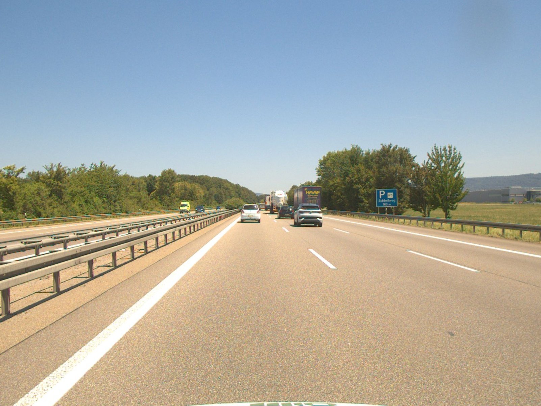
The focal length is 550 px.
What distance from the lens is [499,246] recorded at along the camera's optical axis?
2206 centimetres

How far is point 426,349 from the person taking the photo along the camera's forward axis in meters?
5.93

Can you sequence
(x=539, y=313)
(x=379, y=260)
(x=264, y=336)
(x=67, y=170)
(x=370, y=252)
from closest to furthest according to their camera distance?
(x=264, y=336)
(x=539, y=313)
(x=379, y=260)
(x=370, y=252)
(x=67, y=170)

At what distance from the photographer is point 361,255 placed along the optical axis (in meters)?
17.0

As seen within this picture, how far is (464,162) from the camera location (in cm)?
5755

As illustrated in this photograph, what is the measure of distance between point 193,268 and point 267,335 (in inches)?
269

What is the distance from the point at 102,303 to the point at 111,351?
2.84 meters

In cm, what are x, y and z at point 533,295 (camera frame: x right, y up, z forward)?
(464, -156, 971)

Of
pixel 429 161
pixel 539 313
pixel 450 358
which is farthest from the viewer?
pixel 429 161

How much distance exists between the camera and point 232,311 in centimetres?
794

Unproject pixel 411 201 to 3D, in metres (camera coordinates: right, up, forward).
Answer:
(16.55, 0.16, 64.26)

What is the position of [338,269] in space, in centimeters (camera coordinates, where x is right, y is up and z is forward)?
(162, -153, 1312)

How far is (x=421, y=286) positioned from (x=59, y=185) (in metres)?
66.0

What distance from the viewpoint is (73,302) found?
338 inches

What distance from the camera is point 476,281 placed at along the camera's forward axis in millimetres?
11486

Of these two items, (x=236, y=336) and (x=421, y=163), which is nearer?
(x=236, y=336)

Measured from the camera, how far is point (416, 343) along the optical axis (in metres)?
6.20

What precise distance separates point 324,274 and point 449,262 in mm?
4900

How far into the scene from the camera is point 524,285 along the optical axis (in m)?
10.9

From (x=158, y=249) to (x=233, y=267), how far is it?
5999 millimetres

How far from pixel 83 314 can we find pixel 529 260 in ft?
44.6

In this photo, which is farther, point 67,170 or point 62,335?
point 67,170

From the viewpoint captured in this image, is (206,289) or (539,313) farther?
(206,289)
